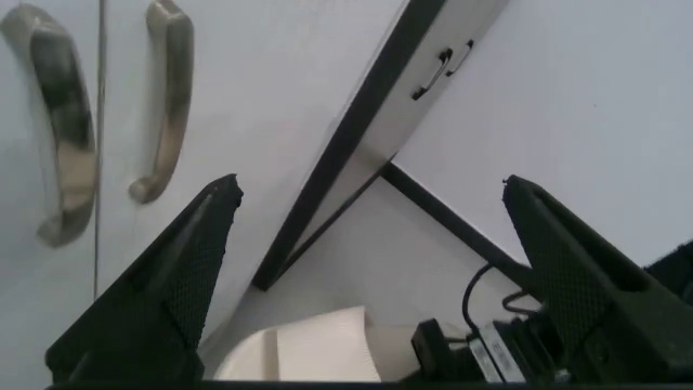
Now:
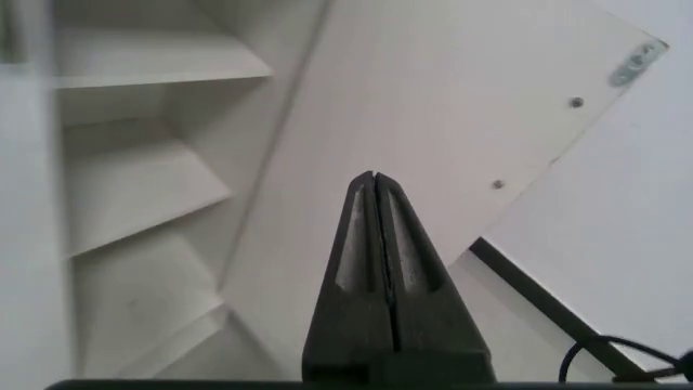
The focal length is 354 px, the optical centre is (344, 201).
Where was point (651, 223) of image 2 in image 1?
[615, 193]
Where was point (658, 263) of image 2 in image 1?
[618, 228]
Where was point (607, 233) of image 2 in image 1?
[576, 202]
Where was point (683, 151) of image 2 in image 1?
[648, 126]
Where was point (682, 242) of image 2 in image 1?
[640, 208]
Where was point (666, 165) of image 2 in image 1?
[632, 139]
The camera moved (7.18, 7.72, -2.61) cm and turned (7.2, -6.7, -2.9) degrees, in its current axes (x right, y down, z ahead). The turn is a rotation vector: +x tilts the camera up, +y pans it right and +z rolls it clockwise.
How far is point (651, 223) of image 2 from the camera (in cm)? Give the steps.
In image 1: (615, 193)
Lens distortion: small
Corrected for the turn = (615, 193) rotated by (-7.2, 6.7, 2.9) degrees = (689, 256)
Shift in x = 689 - 651 = 38 px
Pixels from centre = 689 - 344 = 345 px
Depth = (focal length · move right - pixels from centre · move ahead) / shift = (354 · 7.18 - 345 · (-2.61)) / 38 = (2541.72 - (-900.45)) / 38 = 3442.17 / 38 = 90.6 cm
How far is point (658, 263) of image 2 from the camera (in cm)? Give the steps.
In image 1: (618, 228)
Lens distortion: too large to triangulate
Depth by eye ≈ 92.7 cm
